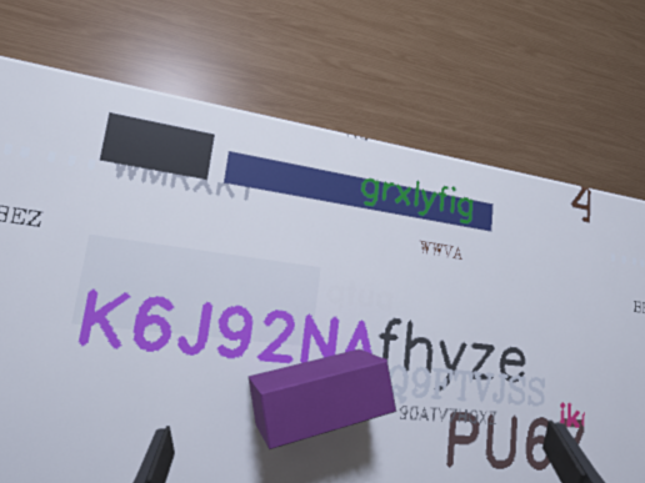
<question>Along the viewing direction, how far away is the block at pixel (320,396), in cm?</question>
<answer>19.2 cm</answer>
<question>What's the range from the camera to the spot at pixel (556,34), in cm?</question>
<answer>138.2 cm</answer>
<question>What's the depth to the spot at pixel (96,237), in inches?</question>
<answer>7.9 in</answer>
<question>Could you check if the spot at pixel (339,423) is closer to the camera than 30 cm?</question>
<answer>yes</answer>
